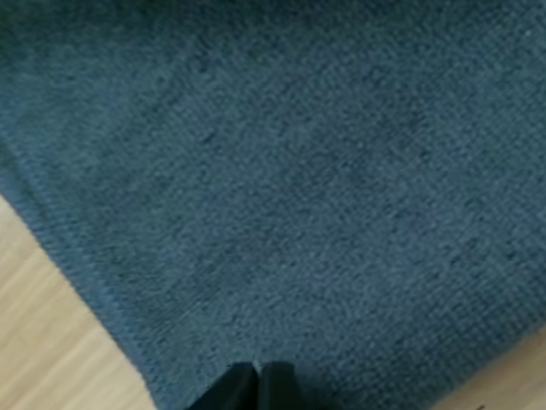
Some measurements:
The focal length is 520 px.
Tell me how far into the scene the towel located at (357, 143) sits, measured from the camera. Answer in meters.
around 0.120 meters

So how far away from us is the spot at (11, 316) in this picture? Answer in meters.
around 0.170 meters

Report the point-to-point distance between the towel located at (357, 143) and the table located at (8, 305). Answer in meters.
around 0.123 meters

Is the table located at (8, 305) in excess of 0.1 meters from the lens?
yep

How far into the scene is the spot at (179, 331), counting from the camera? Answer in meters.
around 0.135 meters

